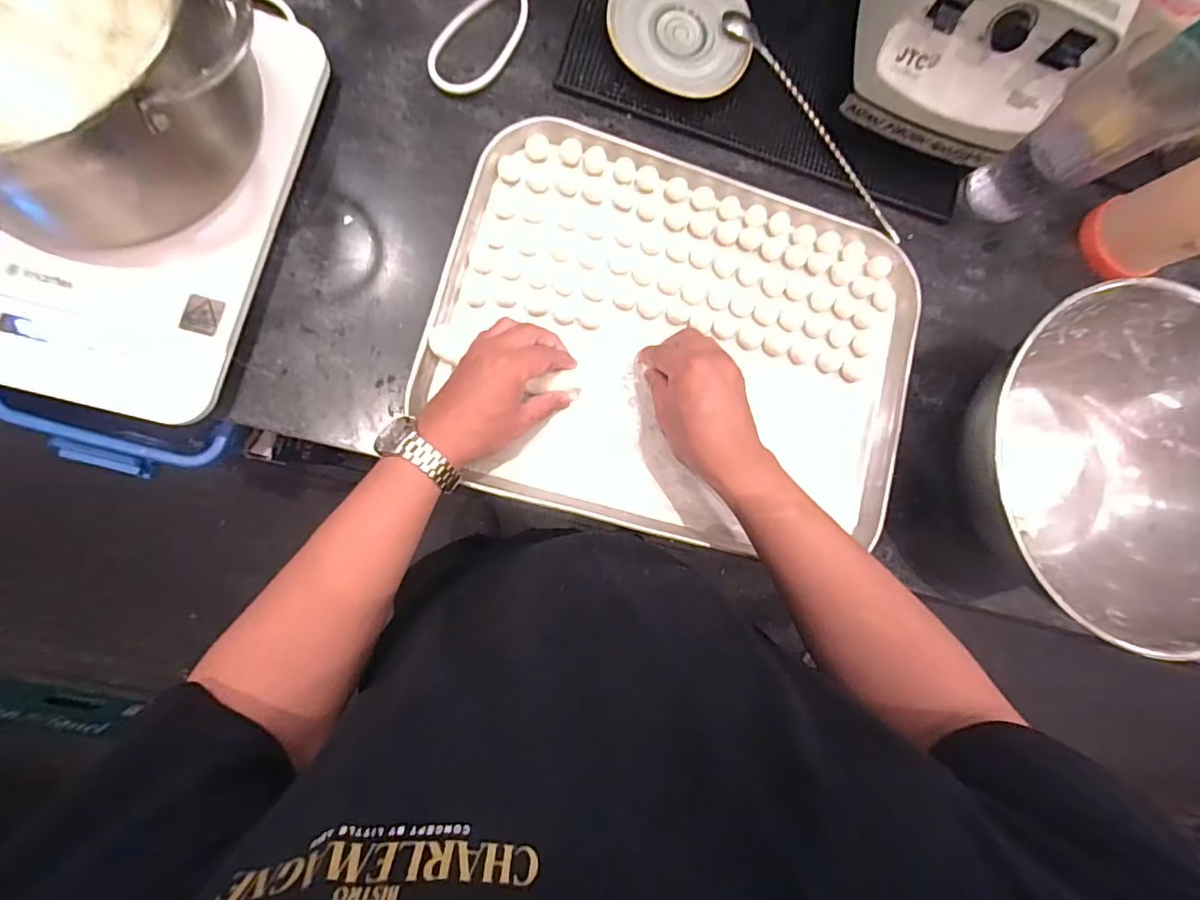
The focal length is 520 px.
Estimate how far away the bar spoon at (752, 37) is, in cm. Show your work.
Edge pixels: (723, 13), (904, 239)
Actual size across the line of sight: about 30.1 cm
Apparent size = sqrt((904 - 723)^2 + (239 - 13)^2) = 290 px
Distance = focal length * actual size / apparent size = 520 * 30.1 / 290 = 54.0 cm
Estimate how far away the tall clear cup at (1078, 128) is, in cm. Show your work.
Edge pixels: (962, 186), (1199, 74)
Actual size across the line of sight: about 25.4 cm
Apparent size = sqrt((1199 - 962)^2 + (186 - 74)^2) = 262 px
Distance = focal length * actual size / apparent size = 520 * 25.4 / 262 = 50.4 cm
